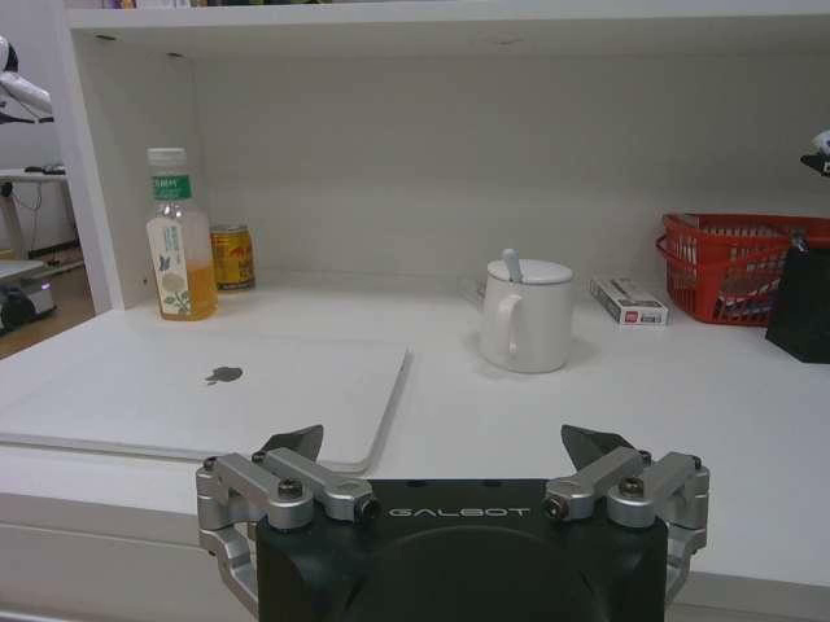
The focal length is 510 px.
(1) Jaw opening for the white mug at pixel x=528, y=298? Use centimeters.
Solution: 8.5
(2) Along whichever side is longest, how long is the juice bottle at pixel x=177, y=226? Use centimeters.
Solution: 19.9
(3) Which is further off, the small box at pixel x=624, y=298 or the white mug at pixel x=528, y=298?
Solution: small box
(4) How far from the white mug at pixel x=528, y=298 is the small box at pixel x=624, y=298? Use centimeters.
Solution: 24.3
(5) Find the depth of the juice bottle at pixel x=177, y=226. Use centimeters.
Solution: 58.2
